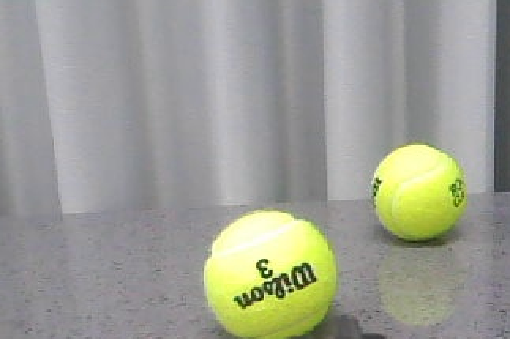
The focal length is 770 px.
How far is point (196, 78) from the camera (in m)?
0.662
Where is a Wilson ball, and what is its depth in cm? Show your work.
Position in the image: (270, 276)
Endpoints: (209, 256), (332, 300)
Size in the image = sqrt((332 - 209)**2 + (300 - 256)**2) = 131 px
Real size ~ 6.6 cm
Depth = focal length * real size / size in the image = 770 * 6.6 / 131 = 38.8 cm
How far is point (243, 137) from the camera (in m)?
0.668
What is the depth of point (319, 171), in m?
0.695
